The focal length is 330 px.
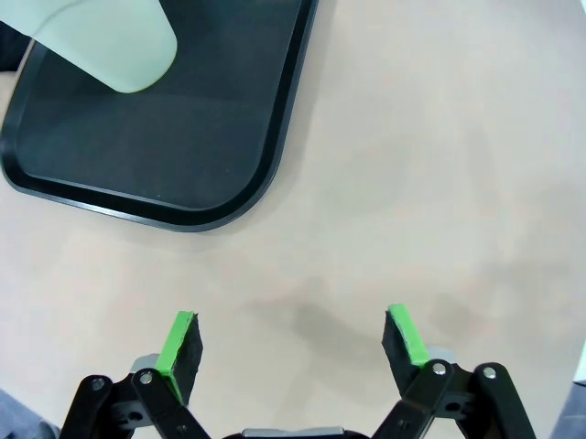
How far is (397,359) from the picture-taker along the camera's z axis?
11.4cm

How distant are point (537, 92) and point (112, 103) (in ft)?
1.138

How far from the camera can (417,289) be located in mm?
204

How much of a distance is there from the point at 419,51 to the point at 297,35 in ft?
0.304

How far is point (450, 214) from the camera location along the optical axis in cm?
20.6

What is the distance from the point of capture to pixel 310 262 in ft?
0.679

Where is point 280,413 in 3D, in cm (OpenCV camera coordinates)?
(-0.8, 13.0, 20.2)

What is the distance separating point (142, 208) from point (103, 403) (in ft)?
0.509

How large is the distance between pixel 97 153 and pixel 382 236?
0.698ft

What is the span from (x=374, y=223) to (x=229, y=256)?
95mm

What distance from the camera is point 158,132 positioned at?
21.4 cm

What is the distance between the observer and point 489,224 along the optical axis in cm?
20.5

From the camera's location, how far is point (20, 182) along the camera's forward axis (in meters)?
0.209

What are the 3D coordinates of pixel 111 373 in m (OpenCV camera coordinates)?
(-0.137, 0.113, 0.207)

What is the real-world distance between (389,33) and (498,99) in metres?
0.099

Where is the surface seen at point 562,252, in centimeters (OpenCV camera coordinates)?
(21.7, 2.3, 20.2)

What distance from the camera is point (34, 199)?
218 millimetres

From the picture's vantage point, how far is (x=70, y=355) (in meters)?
0.209
